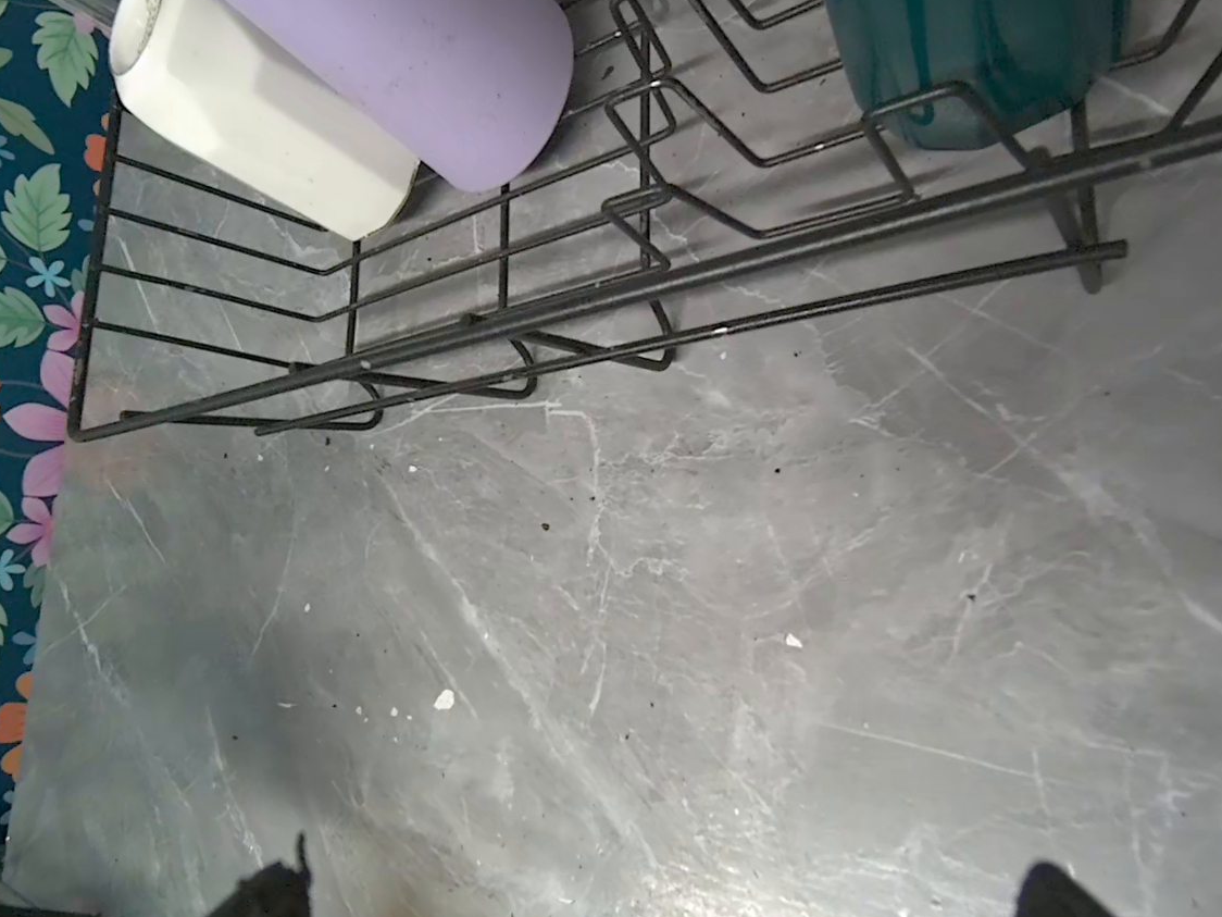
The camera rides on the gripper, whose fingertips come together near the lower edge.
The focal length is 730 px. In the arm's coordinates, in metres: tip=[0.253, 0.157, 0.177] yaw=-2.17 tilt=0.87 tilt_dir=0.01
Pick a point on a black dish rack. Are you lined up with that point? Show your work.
Black dish rack: pixel (534, 272)
Going straight down, the gripper lands at: (940, 751)
Error right in the image ≈ -0.163 m
Error up in the image ≈ 0.194 m
Image right, in the arm's axes = (cos(yaw), sin(yaw)) = (cos(-2.17), sin(-2.17)) = (-0.564, -0.826)
Image up, in the arm's axes = (-sin(yaw), cos(yaw)) = (0.826, -0.564)
Move = error right × image right + error up × image up = -0.163 × (-0.564, -0.826) + 0.194 × (0.826, -0.564) = (0.252, 0.025) m
Goal = tip + move = (0.253, 0.157) + (0.252, 0.025) = (0.505, 0.182) m
Length of the move = √(0.252² + 0.025²) = 0.253 m
Lined up (within 0.02 m)? 0.253 ≥ 0.02, so no
